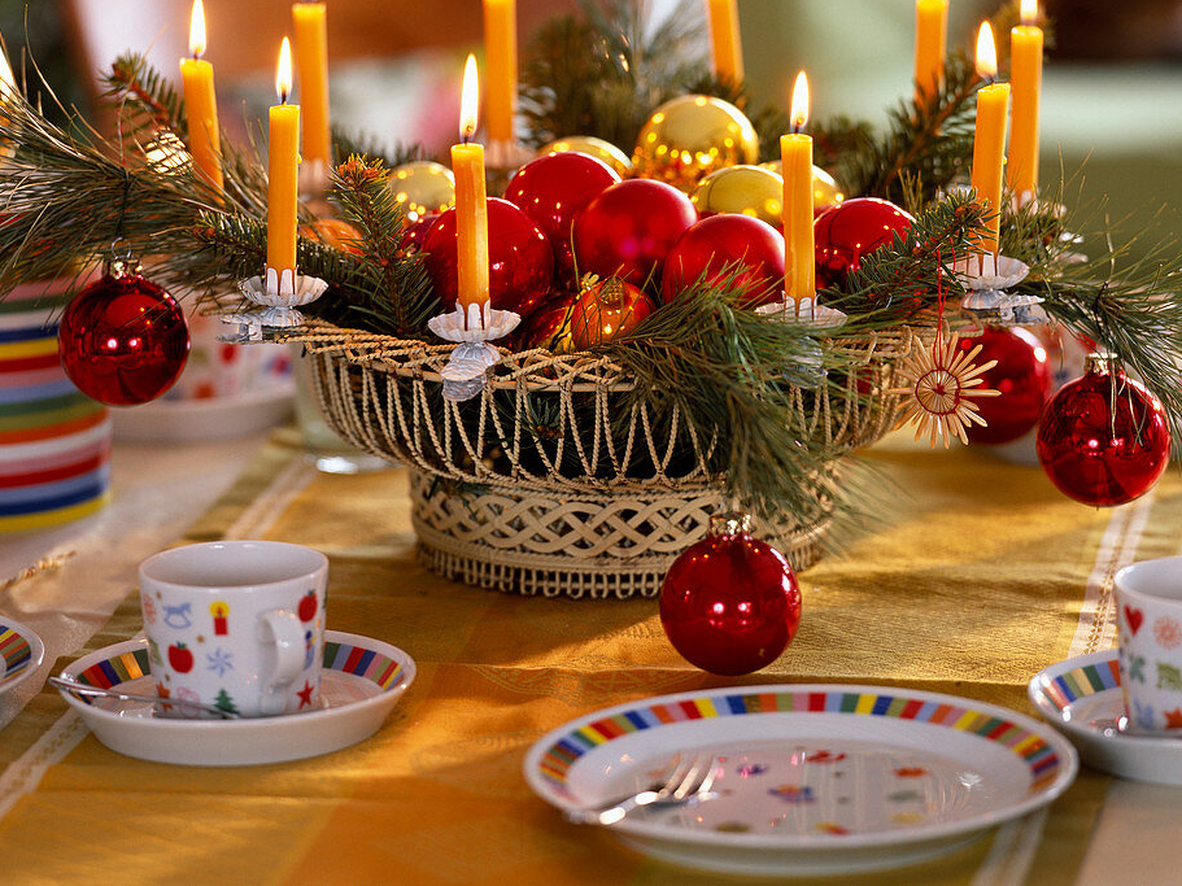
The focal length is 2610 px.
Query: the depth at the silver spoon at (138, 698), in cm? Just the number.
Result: 104.1
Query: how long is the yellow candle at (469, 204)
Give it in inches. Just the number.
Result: 4.2
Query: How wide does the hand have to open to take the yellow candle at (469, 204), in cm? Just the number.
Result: 1.1
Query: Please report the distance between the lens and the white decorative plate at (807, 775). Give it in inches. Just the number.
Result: 38.5
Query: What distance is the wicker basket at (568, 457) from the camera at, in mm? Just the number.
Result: 1112
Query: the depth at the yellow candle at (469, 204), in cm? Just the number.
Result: 107.6
